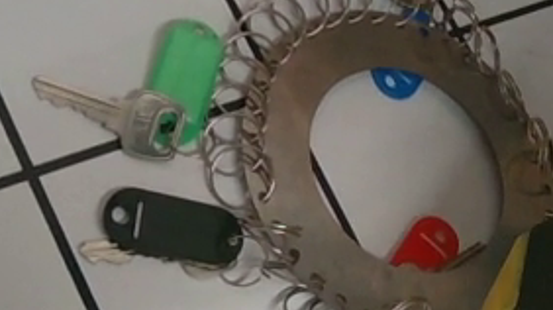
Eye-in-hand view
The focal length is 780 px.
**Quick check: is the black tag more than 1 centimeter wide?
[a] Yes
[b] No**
a

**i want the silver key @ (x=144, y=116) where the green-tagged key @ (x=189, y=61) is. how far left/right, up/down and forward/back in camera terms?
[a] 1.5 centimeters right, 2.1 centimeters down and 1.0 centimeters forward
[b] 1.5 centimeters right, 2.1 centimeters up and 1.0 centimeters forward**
b

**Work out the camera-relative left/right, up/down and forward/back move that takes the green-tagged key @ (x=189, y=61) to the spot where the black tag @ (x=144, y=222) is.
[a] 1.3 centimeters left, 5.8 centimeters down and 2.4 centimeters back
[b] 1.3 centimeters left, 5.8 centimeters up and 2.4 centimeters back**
a

